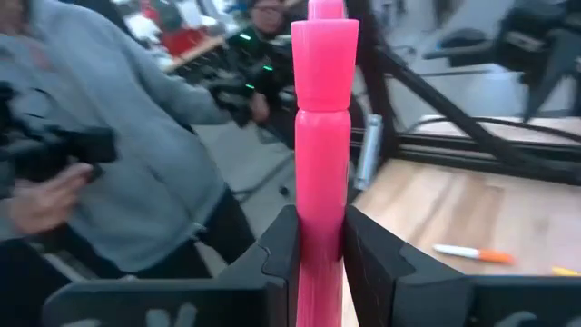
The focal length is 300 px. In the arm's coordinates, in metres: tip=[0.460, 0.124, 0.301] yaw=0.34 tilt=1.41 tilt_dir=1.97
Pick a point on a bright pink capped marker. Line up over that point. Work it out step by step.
Bright pink capped marker: pixel (321, 136)
Spot straight below the gripper: (320, 215)
Gap right in the image ~ 0.009 m
Gap up in the image ~ -0.006 m (as if seen from straight overhead; perspective puts the point's pixel above the landing spot)
Image right, in the arm's axes = (cos(yaw), sin(yaw)) = (cos(0.34), sin(0.34)) = (0.943, 0.333)
Image up, in the arm's axes = (-sin(yaw), cos(yaw)) = (-0.333, 0.943)
Move = gap right * image right + gap up * image up = 0.009 * (0.943, 0.333) + (-0.006) * (-0.333, 0.943) = (0.010, -0.003) m
Target = tip + move = (0.460, 0.124) + (0.010, -0.003) = (0.470, 0.121) m
Distance to move = sqrt(0.010**2 + (-0.003)**2) = 0.010 m
Already lined up (within 0.02 m)? 0.010 < 0.02, so yes
